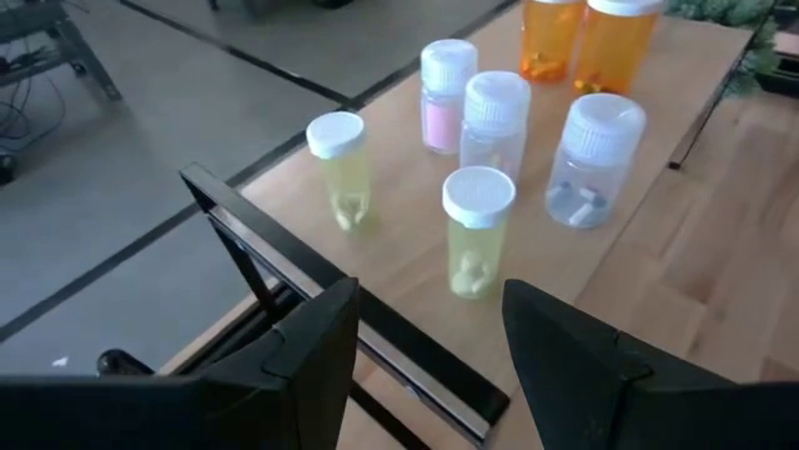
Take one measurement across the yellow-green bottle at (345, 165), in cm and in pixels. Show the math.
Real span: about 5.8 cm
Endpoints: (330, 112), (362, 220)
Span in the image = sqrt((362 - 330)^2 + (220 - 112)^2) = 113 px
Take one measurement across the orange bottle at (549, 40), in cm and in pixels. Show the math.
Real span: about 3.7 cm
Endpoints: (521, 38), (574, 42)
Span in the image = sqrt((574 - 521)^2 + (42 - 38)^2) = 53 px
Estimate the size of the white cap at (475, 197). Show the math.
Real span: about 2.5 cm
Endpoints: (443, 197), (513, 197)
Span in the image = 513 - 443 = 70 px
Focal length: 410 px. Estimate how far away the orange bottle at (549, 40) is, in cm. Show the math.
Distance = focal length * real span / span in the image = 410 * 3.7 / 53 = 28.6 cm
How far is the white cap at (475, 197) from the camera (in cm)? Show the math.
Distance = focal length * real span / span in the image = 410 * 2.5 / 70 = 14.6 cm
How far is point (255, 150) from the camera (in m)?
1.975
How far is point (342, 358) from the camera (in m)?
0.083
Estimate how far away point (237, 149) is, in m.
1.994
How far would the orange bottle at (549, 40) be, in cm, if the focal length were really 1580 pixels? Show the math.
Distance = focal length * real span / span in the image = 1580 * 3.7 / 53 = 110.3 cm
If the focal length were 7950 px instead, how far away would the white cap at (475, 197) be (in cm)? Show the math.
Distance = focal length * real span / span in the image = 7950 * 2.5 / 70 = 283.9 cm
